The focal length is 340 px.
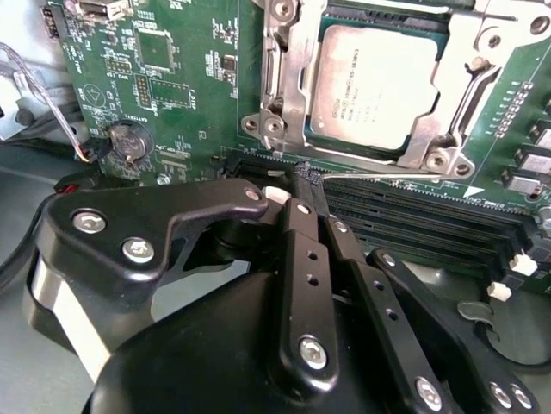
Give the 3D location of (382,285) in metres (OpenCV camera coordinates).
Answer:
(0.031, 0.023, 0.097)

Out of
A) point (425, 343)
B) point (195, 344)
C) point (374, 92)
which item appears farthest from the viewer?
point (374, 92)

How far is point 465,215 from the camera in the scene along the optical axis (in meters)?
0.152

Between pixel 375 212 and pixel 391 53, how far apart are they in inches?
3.01

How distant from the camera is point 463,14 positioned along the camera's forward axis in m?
0.104

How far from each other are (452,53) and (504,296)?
0.365 ft

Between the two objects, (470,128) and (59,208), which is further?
(470,128)

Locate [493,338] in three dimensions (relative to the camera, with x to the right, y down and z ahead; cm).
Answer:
(10.3, 6.2, 15.8)

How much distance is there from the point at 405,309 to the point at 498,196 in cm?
7.8

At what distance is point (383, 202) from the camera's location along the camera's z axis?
161 mm

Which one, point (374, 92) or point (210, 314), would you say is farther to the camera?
point (374, 92)

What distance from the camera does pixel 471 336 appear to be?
0.094 meters

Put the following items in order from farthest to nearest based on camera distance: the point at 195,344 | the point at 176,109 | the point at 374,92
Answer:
the point at 176,109, the point at 374,92, the point at 195,344

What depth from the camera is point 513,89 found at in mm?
118

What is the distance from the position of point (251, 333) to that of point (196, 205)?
0.130ft

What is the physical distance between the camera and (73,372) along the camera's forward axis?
0.133 meters

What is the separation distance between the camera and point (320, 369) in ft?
0.201

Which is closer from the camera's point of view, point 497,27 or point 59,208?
point 59,208

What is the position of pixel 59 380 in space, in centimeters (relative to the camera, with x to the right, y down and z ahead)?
(-8.3, 6.8, 13.0)

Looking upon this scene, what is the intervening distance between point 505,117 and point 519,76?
0.59 inches

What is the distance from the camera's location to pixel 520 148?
129 millimetres

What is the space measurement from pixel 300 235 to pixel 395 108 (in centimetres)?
6.3

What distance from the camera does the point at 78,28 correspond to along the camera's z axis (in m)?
0.149
